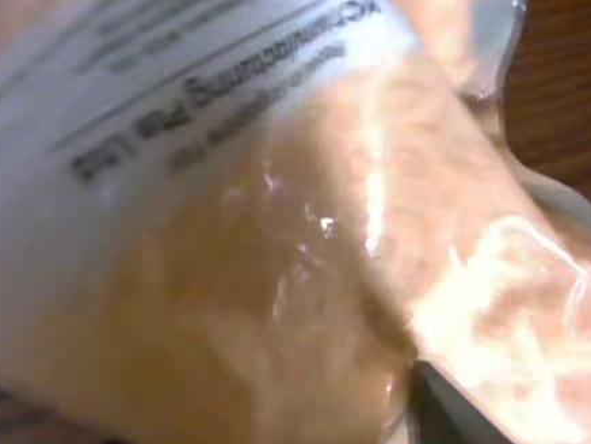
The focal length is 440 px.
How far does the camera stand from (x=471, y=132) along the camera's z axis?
11.2cm

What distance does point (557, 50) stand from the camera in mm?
118

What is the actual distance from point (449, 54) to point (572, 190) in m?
0.058

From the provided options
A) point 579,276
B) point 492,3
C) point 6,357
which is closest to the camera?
point 6,357

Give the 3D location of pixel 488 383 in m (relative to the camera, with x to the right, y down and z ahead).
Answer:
(0.056, 0.047, 0.125)

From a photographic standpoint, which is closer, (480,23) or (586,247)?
(480,23)

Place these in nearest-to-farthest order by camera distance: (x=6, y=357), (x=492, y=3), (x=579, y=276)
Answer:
(x=6, y=357) → (x=492, y=3) → (x=579, y=276)

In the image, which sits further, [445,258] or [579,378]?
[579,378]

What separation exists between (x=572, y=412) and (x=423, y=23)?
0.131m

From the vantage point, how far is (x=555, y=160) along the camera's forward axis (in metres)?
0.124

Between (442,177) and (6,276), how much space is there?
9.8cm

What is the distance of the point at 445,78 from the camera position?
109 mm

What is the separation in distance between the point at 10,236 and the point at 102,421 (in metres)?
0.042

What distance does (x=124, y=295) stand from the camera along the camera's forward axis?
0.296 ft

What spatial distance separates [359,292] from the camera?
0.350ft

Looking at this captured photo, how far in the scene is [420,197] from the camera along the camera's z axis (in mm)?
110

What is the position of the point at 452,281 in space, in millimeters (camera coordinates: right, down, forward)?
(42, 16, 116)

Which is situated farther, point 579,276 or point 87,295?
point 579,276

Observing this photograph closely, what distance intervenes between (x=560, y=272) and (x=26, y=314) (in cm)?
13.8

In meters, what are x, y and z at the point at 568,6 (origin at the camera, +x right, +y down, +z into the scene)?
(0.075, -0.059, 0.117)

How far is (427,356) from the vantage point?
0.380 ft

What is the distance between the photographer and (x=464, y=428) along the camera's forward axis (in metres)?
0.064

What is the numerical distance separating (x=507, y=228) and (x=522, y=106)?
0.034 meters
